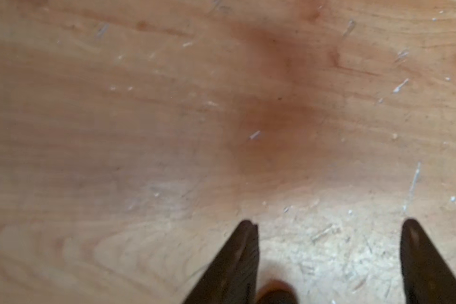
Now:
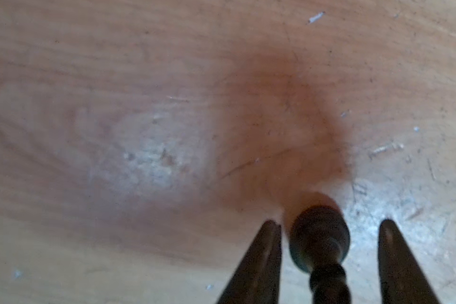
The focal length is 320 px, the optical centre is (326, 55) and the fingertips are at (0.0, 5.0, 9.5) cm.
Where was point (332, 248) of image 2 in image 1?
out of view
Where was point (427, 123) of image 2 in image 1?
[359, 205]
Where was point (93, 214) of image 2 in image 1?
out of view
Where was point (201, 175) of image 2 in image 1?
[170, 279]
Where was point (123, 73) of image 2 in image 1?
[100, 204]
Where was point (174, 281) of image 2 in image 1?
out of view
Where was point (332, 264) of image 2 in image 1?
out of view
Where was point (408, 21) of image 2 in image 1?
[332, 124]
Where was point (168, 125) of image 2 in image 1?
[140, 241]
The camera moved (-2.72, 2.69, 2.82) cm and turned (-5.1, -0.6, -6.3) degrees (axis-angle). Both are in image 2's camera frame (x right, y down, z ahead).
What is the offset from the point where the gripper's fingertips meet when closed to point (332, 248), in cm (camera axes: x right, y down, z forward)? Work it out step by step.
Same point in image 1: out of view, so can't triangulate
Depth ≈ 10.1 cm
Right of the camera ≈ 0.2 cm
Down from the camera ≈ 5.7 cm
Offset = (right, down, depth) - fingertips = (0.2, 5.7, 10.1) - (0.0, 5.0, 9.5) = (0.2, 0.7, 0.6) cm
Between the fingers? yes
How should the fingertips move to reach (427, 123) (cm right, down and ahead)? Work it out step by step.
Same point in image 1: (359, 205)
Lens distortion: small
Without the rotation = (359, 205) rotated by (5.1, 0.6, 6.3) degrees = (347, 174)
Disparity in x = 347 - 427 = -80 px
Pixels from centre = 347 - 326 = 21 px
Depth = (focal length · move right - pixels from centre · move ahead) / disparity = (320 · (-2.72) - 21 · 2.82) / (-80) = (-870.4 - 59.22) / (-80) = -929.62 / (-80) = 11.6 cm
Right of the camera ≈ 3.7 cm
Down from the camera ≈ 2.3 cm
Offset = (right, down, depth) - fingertips = (3.7, 2.3, 11.6) - (0.0, 5.0, 9.5) = (3.7, -2.7, 2.1) cm
Between the fingers? no
